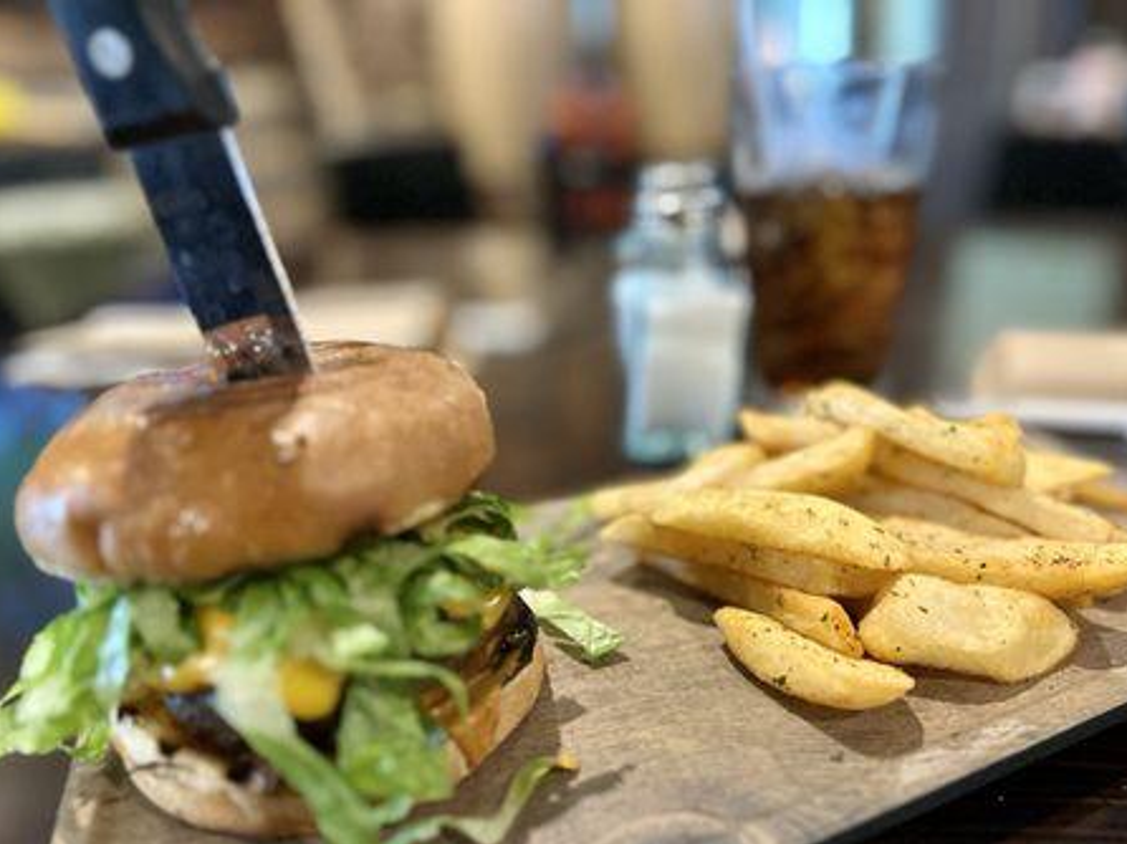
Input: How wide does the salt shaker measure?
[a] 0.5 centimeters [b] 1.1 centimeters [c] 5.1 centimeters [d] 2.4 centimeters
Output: [c] 5.1 centimeters
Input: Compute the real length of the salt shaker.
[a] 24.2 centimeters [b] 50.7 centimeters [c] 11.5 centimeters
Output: [c] 11.5 centimeters
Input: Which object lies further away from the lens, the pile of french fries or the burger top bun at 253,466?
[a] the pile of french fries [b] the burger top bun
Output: [a] the pile of french fries
